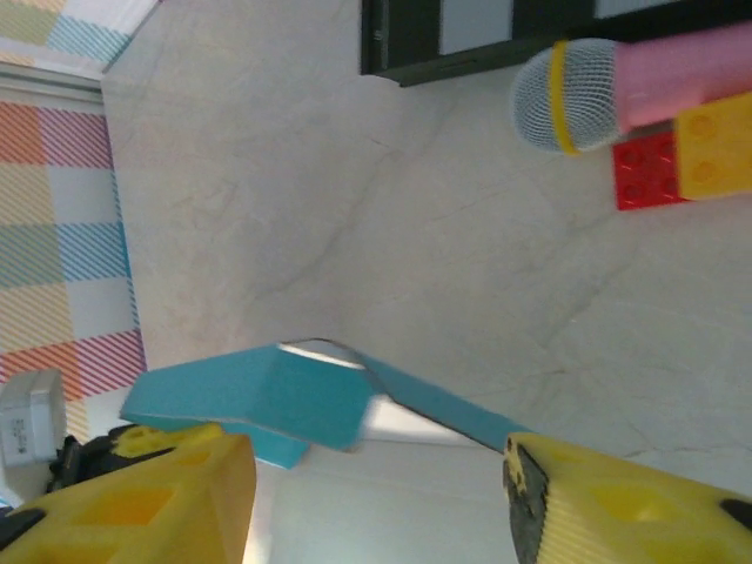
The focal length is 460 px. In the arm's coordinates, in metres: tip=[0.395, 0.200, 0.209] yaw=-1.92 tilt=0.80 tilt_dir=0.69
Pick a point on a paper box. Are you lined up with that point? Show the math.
Paper box: pixel (301, 394)
Where the gripper would land if lowered straight down: (627, 322)
Gap right in the image ≈ -0.043 m
Gap up in the image ≈ 0.000 m
Image right, in the arm's axes = (cos(yaw), sin(yaw)) = (cos(-1.92), sin(-1.92)) = (-0.342, -0.940)
Image up, in the arm's axes = (-sin(yaw), cos(yaw)) = (0.940, -0.342)
Move = gap right × image right + gap up × image up = -0.043 × (-0.342, -0.940) + 0.000 × (0.940, -0.342) = (0.015, 0.040) m
Goal = tip + move = (0.395, 0.200) + (0.015, 0.040) = (0.410, 0.240) m
Length of the move = √(0.015² + 0.040²) = 0.043 m
Lined up (within 0.02 m)? 0.043 ≥ 0.02, so no
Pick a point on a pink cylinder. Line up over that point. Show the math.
Pink cylinder: pixel (670, 75)
Where the gripper would land if lowered straight down: (627, 322)
Gap right in the image ≈ 0.022 m
Gap up in the image ≈ 0.108 m
Image right, in the arm's axes = (cos(yaw), sin(yaw)) = (cos(-1.92), sin(-1.92)) = (-0.342, -0.940)
Image up, in the arm's axes = (-sin(yaw), cos(yaw)) = (0.940, -0.342)
Move = gap right × image right + gap up × image up = 0.022 × (-0.342, -0.940) + 0.108 × (0.940, -0.342) = (0.094, -0.058) m
Goal = tip + move = (0.395, 0.200) + (0.094, -0.058) = (0.489, 0.142) m
Length of the move = √(0.094² + (-0.058)²) = 0.110 m
Lined up before the move (within 0.02 m)? 0.110 ≥ 0.02, so no
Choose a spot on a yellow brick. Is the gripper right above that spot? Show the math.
Yellow brick: pixel (713, 132)
Where the gripper would land if lowered straight down: (627, 322)
Gap right in the image ≈ 0.039 m
Gap up in the image ≈ 0.080 m
Image right, in the arm's axes = (cos(yaw), sin(yaw)) = (cos(-1.92), sin(-1.92)) = (-0.342, -0.940)
Image up, in the arm's axes = (-sin(yaw), cos(yaw)) = (0.940, -0.342)
Move = gap right × image right + gap up × image up = 0.039 × (-0.342, -0.940) + 0.080 × (0.940, -0.342) = (0.062, -0.064) m
Goal = tip + move = (0.395, 0.200) + (0.062, -0.064) = (0.457, 0.136) m
Length of the move = √(0.062² + (-0.064)²) = 0.089 m
Lined up (within 0.02 m)? 0.089 ≥ 0.02, so no
